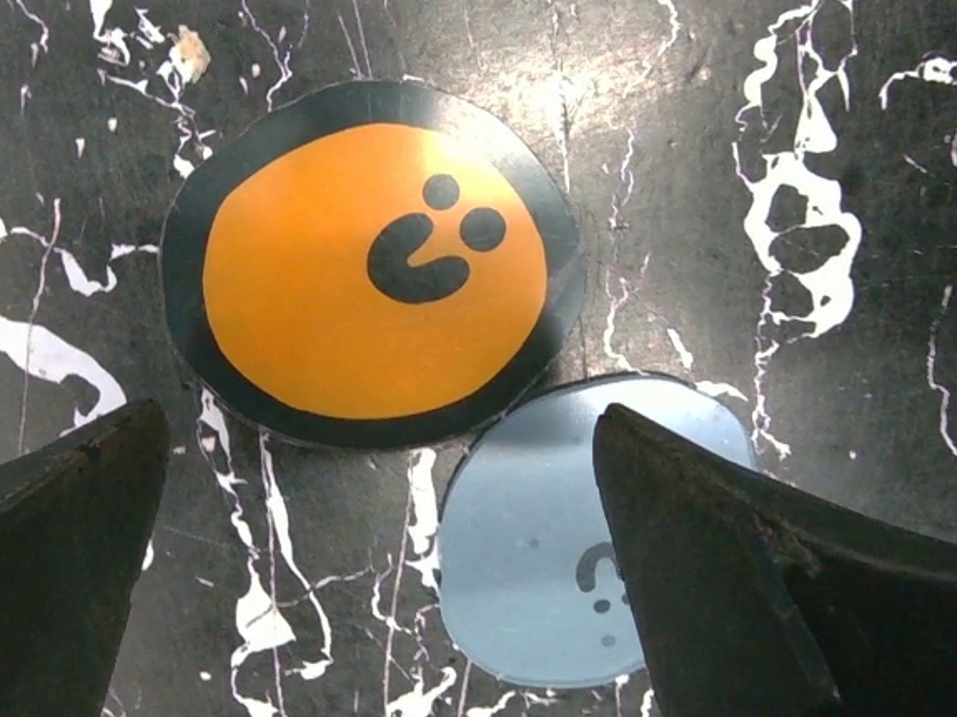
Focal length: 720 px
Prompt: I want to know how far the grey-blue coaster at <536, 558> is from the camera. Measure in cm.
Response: Approx. 18.1 centimetres.

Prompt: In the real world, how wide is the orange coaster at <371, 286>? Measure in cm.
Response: Approx. 8.7 centimetres.

